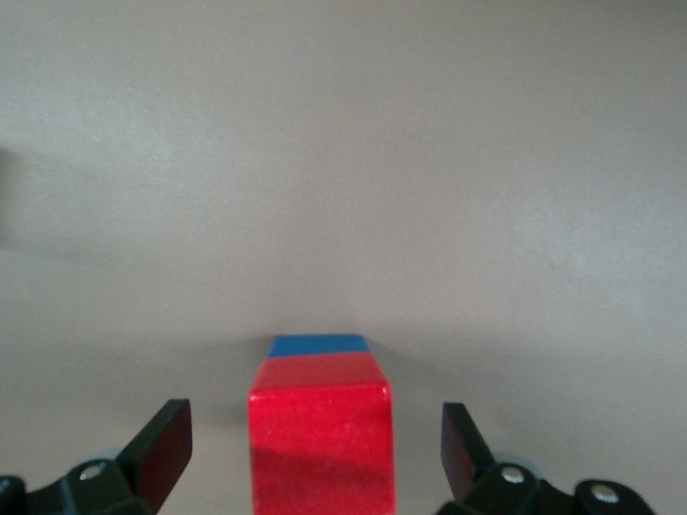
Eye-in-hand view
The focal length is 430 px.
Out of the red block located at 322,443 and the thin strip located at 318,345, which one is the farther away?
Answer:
My answer is the thin strip.
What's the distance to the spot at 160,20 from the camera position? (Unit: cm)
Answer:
Its depth is about 23.1 cm.
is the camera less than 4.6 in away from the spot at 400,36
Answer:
no
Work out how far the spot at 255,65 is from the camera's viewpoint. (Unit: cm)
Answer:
23.5 cm, roughly.
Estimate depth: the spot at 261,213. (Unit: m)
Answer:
Its depth is about 0.238 m.
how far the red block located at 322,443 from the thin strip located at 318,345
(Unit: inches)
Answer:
Somewhere around 2.7 in.
